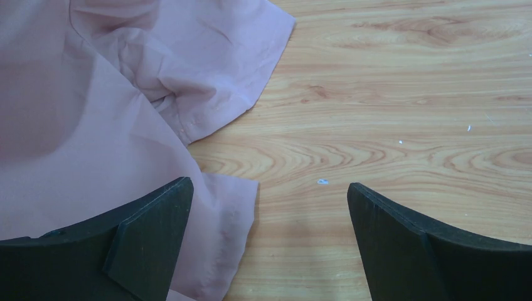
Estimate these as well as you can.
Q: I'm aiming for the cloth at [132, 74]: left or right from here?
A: Left
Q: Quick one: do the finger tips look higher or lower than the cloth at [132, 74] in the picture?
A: Lower
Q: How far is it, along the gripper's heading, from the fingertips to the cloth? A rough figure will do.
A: 15 centimetres
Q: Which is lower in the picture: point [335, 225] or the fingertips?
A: Point [335, 225]
